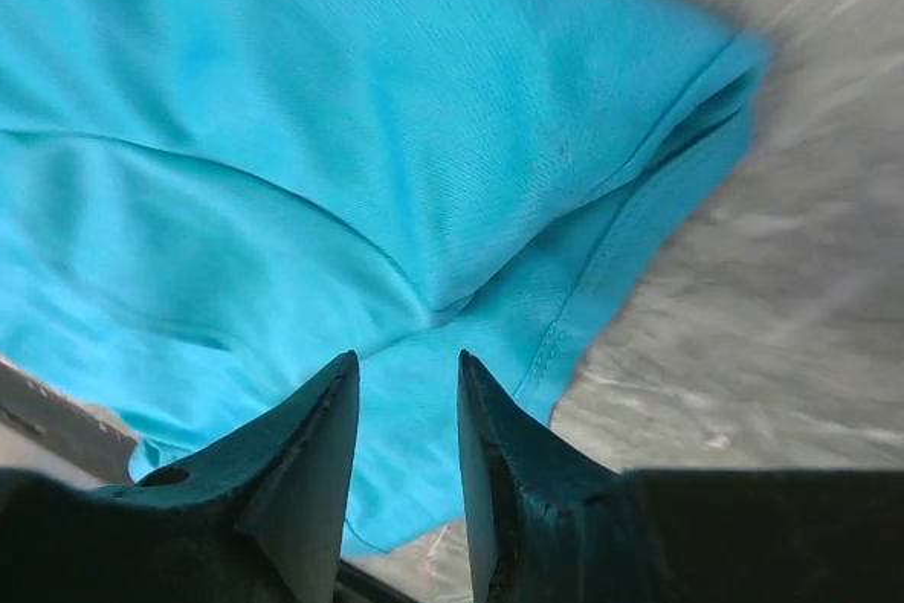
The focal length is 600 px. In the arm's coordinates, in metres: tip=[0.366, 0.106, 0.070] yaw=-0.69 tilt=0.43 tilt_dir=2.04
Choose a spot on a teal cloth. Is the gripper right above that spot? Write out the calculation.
Teal cloth: at (234, 158)
Where the gripper would land: (452, 290)
Gap right in the image ~ -0.074 m
Gap up in the image ~ 0.024 m
Image right, in the arm's axes = (cos(yaw), sin(yaw)) = (cos(-0.69), sin(-0.69)) = (0.771, -0.637)
Image up, in the arm's axes = (-sin(yaw), cos(yaw)) = (0.637, 0.771)
Move = gap right * image right + gap up * image up = -0.074 * (0.771, -0.637) + 0.024 * (0.637, 0.771) = (-0.042, 0.066) m
Target = tip + move = (0.366, 0.106) + (-0.042, 0.066) = (0.324, 0.172) m
Distance to move = sqrt((-0.042)**2 + 0.066**2) = 0.078 m
Lined up (within 0.02 m)? 0.078 >= 0.02, so no
